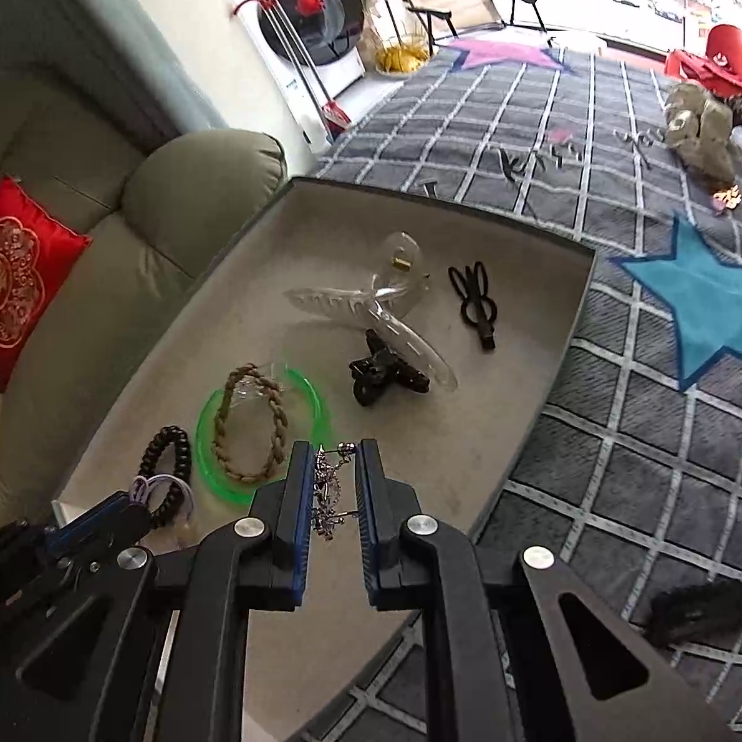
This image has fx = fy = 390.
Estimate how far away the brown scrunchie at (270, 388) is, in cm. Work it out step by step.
Real size ≈ 6.0 cm
Edge pixels: (245, 483), (256, 368)
Size in pixels = √((256 - 245)² + (483 - 368)²) = 116 px
Distance from the camera = focal length · real size / size in pixels = 390 · 6.0 / 116 = 20.2 cm
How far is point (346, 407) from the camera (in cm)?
19.2
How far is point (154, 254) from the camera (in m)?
0.501
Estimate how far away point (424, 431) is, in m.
0.173
